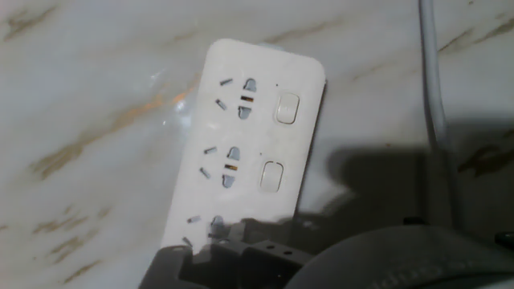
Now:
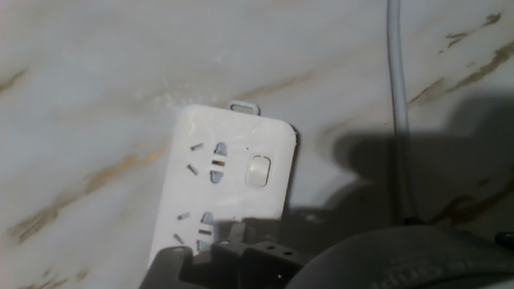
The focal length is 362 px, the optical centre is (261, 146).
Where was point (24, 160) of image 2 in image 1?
[50, 96]
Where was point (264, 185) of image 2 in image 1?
[292, 122]
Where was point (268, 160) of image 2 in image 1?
[297, 98]
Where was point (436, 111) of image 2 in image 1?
[464, 62]
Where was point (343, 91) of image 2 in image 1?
[372, 37]
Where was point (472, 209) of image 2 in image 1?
[497, 161]
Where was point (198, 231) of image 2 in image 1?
[225, 166]
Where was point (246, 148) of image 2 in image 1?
[276, 85]
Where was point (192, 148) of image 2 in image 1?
[221, 84]
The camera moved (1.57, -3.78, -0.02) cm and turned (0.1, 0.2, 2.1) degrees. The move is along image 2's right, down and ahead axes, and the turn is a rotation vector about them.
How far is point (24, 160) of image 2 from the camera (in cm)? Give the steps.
Match in image 1: (50, 96)
Lens distortion: small
With the camera's turn undone = (50, 96) rotated by (-0.1, -0.2, -2.1) degrees = (47, 104)
Parallax in y = 104 − 160 = -56 px
Pixels from centre = 104 − 146 = -42 px
Depth = (focal length × move down − pixels from centre × move ahead) / parallax = (362 × (-3.78) − (-42) × (-0.02)) / (-56) = (-1368.36 − 0.84) / (-56) = -1369.2 / (-56) = 24.4 cm
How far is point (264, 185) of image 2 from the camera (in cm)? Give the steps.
Match in image 1: (292, 122)
Lens distortion: small
With the camera's turn undone = (292, 122) rotated by (-0.1, -0.2, -2.1) degrees = (290, 122)
Parallax in y = 122 − 185 = -63 px
Pixels from centre = 122 − 146 = -24 px
Depth = (focal length × move down − pixels from centre × move ahead) / parallax = (362 × (-3.78) − (-24) × (-0.02)) / (-63) = (-1368.36 − 0.48) / (-63) = -1368.84 / (-63) = 21.7 cm
